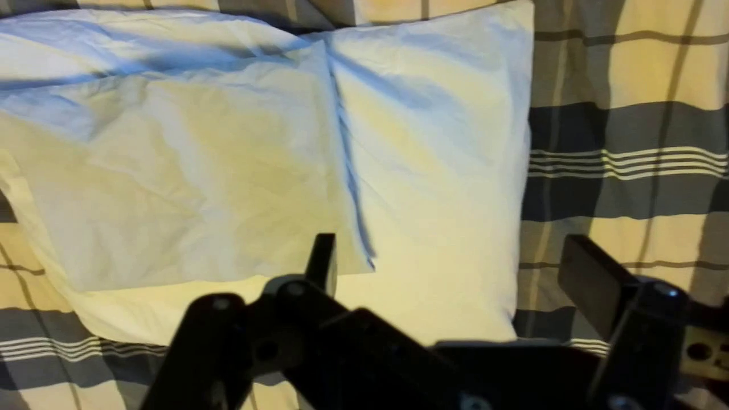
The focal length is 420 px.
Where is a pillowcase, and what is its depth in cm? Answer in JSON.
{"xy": [173, 167], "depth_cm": 43.6}
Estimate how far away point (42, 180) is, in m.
0.453
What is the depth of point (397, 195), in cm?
45.6
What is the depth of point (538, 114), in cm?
50.0
